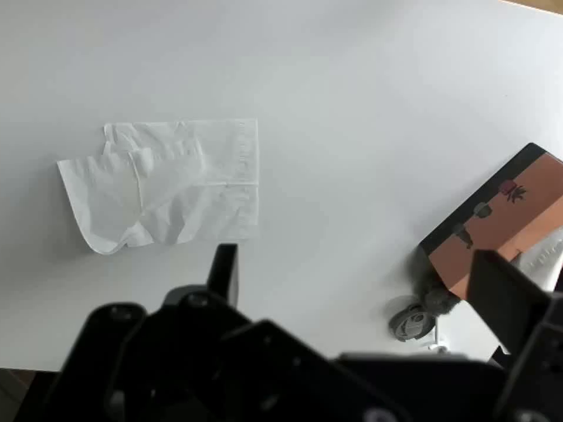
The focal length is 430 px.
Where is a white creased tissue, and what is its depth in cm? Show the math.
Location: (166, 188)
Endpoints: (66, 192), (259, 177)
Apparent size = sqrt((259 - 66)^2 + (192 - 177)^2) = 194 px
Physical size: about 28.6 cm
Depth = focal length * physical size / apparent size = 430 * 28.6 / 194 = 63.4 cm
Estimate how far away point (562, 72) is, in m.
0.61
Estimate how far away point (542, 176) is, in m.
0.62
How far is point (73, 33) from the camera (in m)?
0.54
